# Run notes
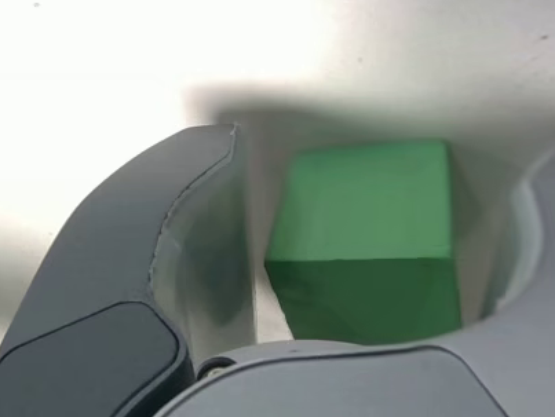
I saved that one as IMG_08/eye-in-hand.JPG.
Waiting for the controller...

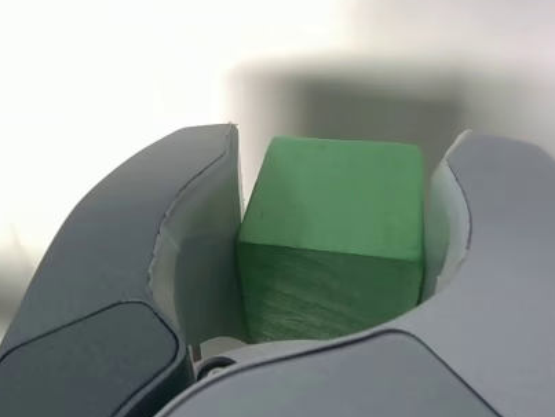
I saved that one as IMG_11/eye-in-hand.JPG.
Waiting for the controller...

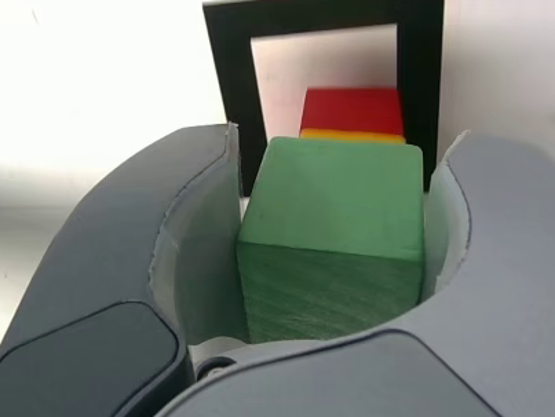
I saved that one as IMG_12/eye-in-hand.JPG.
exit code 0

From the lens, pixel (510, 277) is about 3 inches away.
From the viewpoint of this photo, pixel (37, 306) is 3 inches away.
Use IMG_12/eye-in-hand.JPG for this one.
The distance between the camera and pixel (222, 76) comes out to 10 inches.
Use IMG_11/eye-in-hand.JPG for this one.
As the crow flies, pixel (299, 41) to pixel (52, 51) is 4 inches.
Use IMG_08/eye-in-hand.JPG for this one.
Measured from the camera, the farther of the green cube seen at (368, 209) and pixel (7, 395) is the green cube seen at (368, 209).
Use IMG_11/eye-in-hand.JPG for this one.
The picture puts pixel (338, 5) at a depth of 7 inches.
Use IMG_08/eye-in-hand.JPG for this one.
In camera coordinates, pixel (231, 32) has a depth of 5 inches.
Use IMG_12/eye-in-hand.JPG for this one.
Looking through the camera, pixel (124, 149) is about 11 inches away.
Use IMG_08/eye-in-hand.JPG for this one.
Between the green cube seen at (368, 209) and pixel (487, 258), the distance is 2 inches.
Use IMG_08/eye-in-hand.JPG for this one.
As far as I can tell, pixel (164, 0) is 5 inches from the camera.
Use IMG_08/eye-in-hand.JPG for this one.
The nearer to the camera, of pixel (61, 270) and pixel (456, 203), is pixel (61, 270).
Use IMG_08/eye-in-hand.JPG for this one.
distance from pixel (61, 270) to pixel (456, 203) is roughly 4 inches
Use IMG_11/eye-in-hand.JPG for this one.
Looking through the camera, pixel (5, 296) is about 12 inches away.
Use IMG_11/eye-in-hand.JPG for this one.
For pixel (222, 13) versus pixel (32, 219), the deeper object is pixel (32, 219).
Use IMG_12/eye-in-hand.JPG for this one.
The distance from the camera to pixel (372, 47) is 9 inches.
